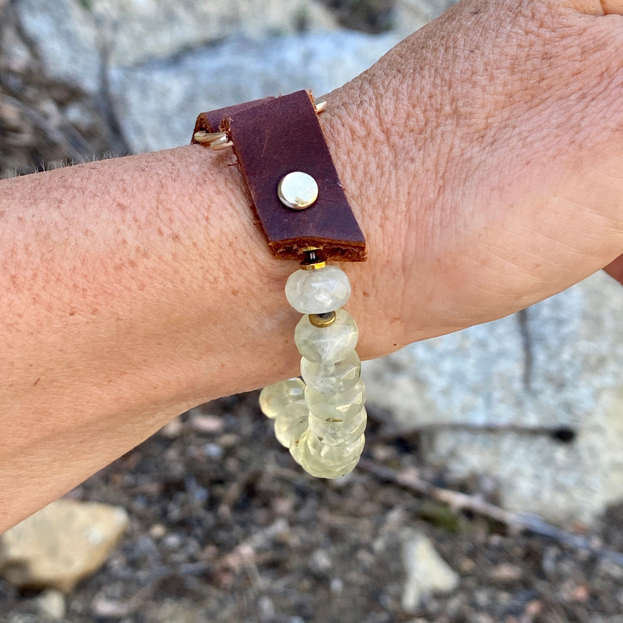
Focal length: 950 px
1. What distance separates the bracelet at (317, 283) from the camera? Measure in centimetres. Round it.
roughly 21 centimetres
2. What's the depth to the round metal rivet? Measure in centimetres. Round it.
roughly 20 centimetres
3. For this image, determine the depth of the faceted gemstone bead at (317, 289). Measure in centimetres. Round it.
roughly 21 centimetres
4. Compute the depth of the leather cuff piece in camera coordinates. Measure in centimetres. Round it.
roughly 20 centimetres
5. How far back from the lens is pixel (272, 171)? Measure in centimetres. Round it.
roughly 20 centimetres
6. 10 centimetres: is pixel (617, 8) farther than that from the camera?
yes
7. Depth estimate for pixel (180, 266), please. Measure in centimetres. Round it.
roughly 21 centimetres
